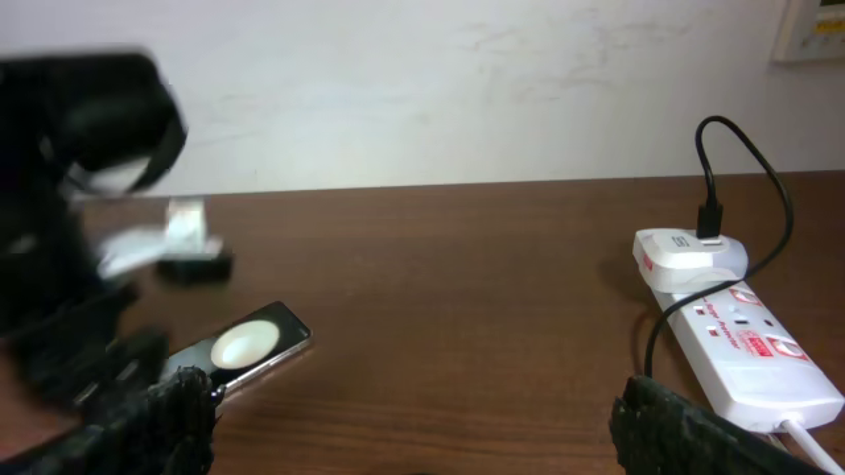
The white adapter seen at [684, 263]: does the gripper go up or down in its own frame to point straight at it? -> down
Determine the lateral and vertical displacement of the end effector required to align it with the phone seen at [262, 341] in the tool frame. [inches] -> left: 5.3, then down: 6.3
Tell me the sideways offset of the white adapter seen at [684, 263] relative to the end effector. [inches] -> right: 7.7
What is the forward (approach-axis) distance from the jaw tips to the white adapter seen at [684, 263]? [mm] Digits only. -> 210
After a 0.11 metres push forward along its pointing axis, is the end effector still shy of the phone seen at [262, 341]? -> yes
